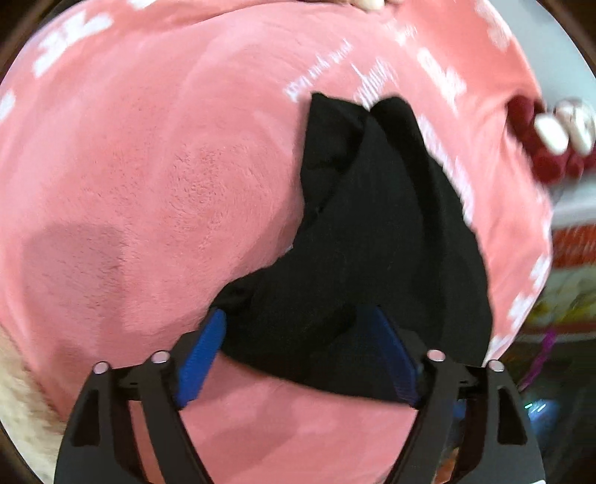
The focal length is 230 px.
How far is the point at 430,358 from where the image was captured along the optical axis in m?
0.066

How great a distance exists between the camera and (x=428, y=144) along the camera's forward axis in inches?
9.53

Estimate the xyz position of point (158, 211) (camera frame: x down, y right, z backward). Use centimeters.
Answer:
(-2.1, -7.4, -10.4)

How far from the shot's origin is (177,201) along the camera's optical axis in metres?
0.109

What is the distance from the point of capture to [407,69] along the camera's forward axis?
0.292m

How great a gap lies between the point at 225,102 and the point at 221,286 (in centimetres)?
12.0

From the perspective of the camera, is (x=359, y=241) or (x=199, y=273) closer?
(x=199, y=273)

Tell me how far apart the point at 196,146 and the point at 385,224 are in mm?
132

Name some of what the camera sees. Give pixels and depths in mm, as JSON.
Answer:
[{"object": "small black garment", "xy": [376, 238], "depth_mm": 145}, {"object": "pink plush blanket", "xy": [157, 178], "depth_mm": 105}]

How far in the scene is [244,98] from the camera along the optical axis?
13.2cm

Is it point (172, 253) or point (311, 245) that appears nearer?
point (172, 253)

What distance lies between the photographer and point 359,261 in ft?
0.451

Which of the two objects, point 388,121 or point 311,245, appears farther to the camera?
point 388,121

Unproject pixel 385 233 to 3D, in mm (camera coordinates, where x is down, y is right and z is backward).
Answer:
(-11, 59, -149)

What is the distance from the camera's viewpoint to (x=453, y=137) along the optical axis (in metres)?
0.329

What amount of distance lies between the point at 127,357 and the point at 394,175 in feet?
0.714

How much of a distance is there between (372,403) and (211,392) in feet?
0.435

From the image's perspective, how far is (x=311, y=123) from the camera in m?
0.150
